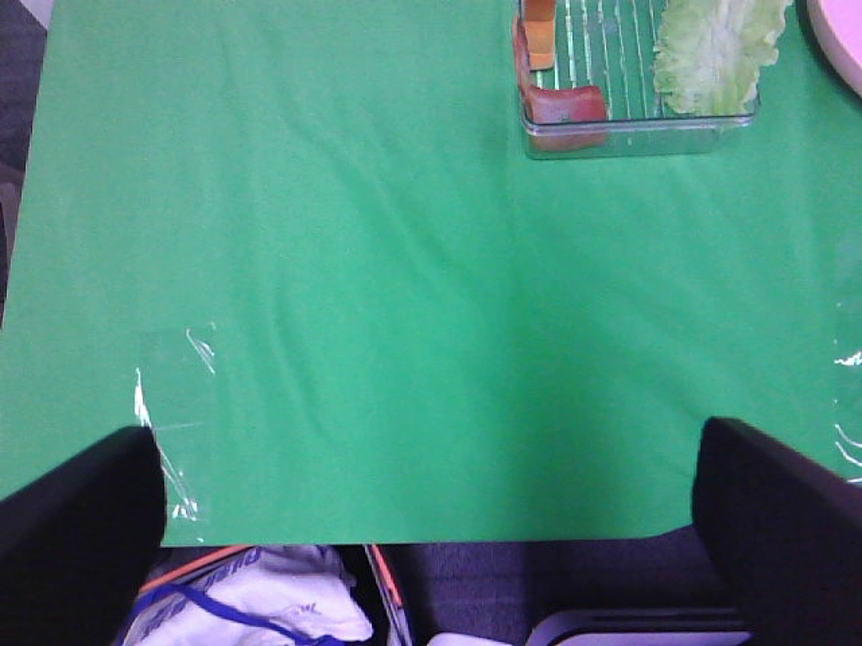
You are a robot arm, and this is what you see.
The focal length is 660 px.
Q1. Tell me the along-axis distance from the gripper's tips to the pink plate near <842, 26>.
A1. Roughly 34 cm.

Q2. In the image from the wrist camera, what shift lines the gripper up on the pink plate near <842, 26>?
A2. Right by 26 cm and up by 8 cm.

